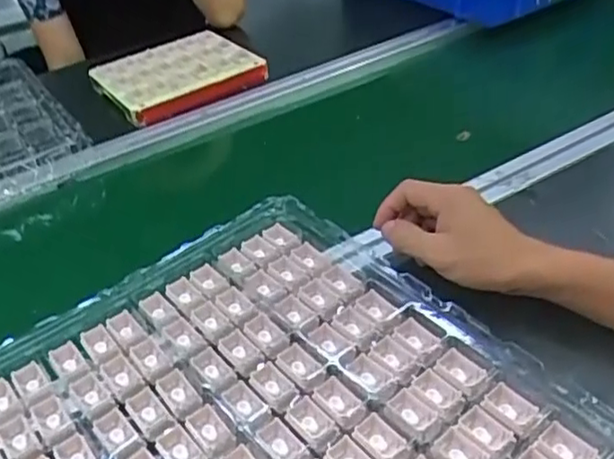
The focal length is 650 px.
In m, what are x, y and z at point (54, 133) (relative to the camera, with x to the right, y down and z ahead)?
(-0.317, -0.121, 0.810)

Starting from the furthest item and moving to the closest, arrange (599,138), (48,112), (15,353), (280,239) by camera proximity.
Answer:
(48,112) → (599,138) → (280,239) → (15,353)

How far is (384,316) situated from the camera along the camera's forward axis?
0.510m

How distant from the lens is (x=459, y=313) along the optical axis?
48.8 centimetres

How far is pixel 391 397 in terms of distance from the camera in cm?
44.9

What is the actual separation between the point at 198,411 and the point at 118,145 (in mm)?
452

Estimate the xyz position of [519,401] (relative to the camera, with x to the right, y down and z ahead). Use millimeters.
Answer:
(143, 116, 436)

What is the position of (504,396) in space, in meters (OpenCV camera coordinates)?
(0.135, 0.114, 0.440)

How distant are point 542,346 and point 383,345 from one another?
0.115m

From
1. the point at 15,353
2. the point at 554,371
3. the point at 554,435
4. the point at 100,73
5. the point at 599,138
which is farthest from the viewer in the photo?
the point at 100,73

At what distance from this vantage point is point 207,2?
1.069m

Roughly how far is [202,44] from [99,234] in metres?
0.335

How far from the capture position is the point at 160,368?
19.34 inches

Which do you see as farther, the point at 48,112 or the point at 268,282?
the point at 48,112

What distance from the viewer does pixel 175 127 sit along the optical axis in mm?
852

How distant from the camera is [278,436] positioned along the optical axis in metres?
0.437

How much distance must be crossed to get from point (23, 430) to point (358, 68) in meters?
0.635

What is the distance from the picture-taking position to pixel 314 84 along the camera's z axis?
0.900 meters

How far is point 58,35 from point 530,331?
110.7cm

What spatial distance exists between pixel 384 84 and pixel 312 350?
576 mm

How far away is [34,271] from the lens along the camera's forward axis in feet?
2.559

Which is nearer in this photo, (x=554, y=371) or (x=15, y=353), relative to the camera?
(x=554, y=371)

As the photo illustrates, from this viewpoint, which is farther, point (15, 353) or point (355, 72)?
point (355, 72)
